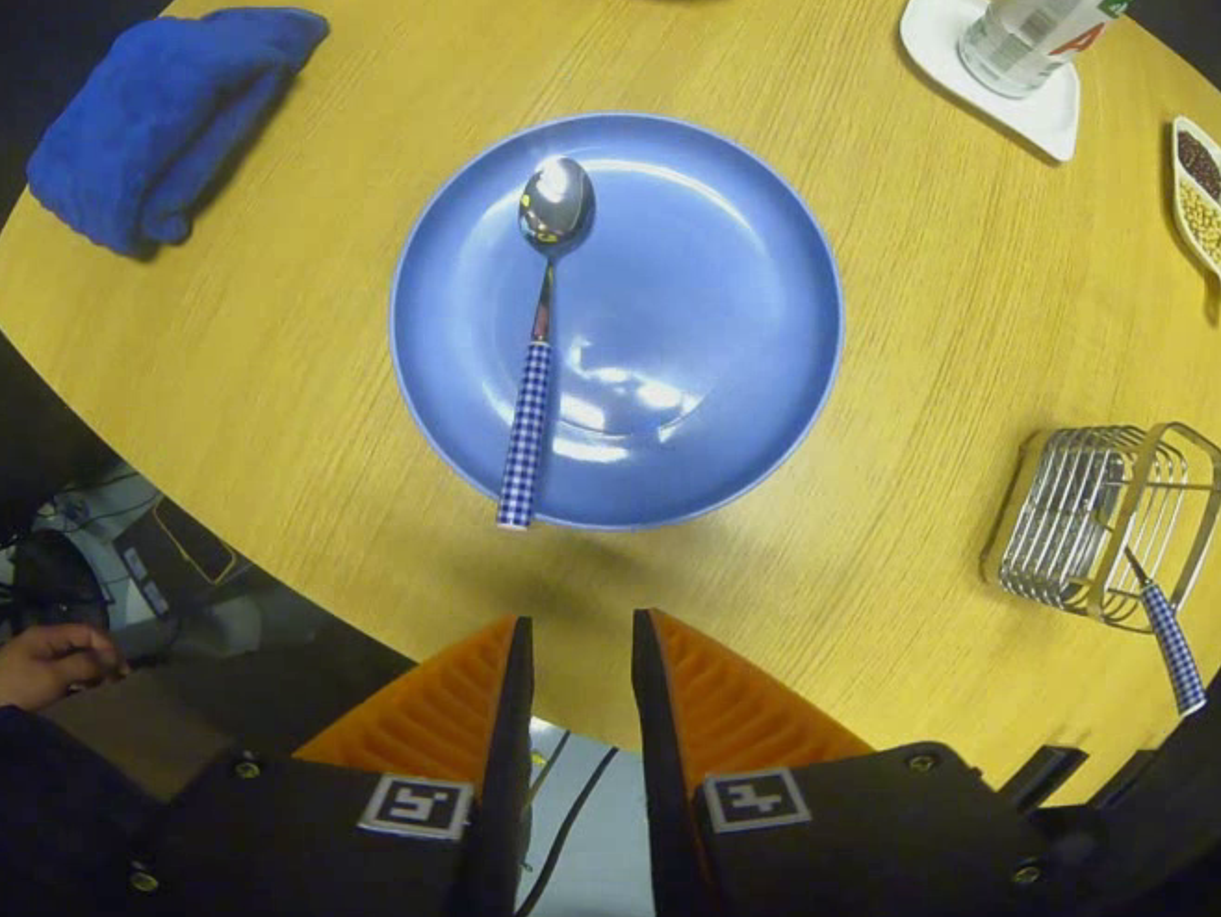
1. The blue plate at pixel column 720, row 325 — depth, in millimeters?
277 millimeters
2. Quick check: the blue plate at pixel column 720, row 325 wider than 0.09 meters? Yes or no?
yes
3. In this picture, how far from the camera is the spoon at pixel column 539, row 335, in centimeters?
27.1 centimeters
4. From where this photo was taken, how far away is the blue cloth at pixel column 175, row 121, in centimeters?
25.1 centimeters
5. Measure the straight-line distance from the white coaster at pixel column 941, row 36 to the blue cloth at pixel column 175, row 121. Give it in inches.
18.8 inches
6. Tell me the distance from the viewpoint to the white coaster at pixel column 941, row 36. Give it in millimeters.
288 millimeters
